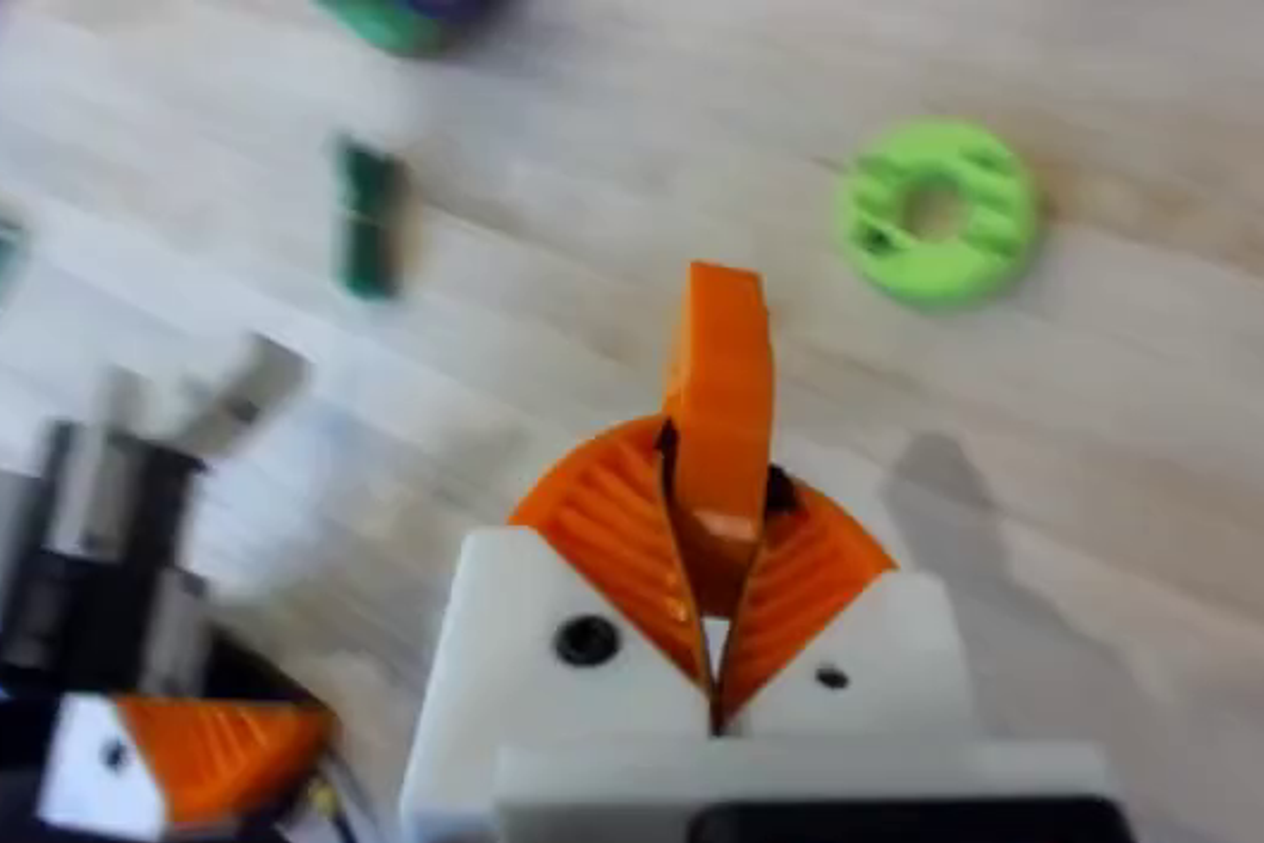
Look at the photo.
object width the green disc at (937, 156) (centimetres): 9.1
